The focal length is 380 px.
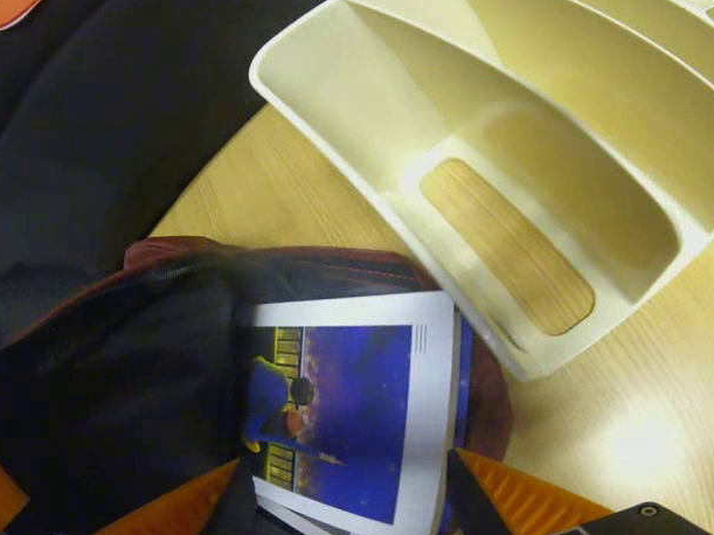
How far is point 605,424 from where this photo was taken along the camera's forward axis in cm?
18.1

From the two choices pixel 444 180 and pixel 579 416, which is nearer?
pixel 579 416

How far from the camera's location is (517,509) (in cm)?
8.1

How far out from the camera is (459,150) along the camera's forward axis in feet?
0.956

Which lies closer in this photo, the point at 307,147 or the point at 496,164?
the point at 496,164

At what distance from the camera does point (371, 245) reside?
0.983 ft

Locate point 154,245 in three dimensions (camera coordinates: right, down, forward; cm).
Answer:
(-16.6, -2.4, 27.8)

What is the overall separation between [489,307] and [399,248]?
87mm

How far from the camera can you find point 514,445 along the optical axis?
8.09 inches

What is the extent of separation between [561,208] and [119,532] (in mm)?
287

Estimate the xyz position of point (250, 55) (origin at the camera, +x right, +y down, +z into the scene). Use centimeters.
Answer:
(-12.6, -31.0, 38.7)

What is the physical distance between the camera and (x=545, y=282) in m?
0.234

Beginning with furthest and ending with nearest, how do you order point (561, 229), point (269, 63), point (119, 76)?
point (119, 76), point (561, 229), point (269, 63)

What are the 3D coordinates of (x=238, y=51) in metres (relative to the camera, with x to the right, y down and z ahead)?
(-0.135, -0.305, 0.369)

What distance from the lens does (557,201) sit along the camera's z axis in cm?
21.8

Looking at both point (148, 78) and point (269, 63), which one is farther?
point (148, 78)

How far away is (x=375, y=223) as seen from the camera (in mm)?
307

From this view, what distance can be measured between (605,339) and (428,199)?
18.3 cm

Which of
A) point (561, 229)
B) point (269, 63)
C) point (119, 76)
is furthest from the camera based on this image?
point (119, 76)

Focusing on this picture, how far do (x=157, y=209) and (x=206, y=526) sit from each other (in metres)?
0.540

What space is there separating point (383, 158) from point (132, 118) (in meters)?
0.327

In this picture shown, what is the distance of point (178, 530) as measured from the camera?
0.237 feet

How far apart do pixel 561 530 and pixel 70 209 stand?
0.566 metres
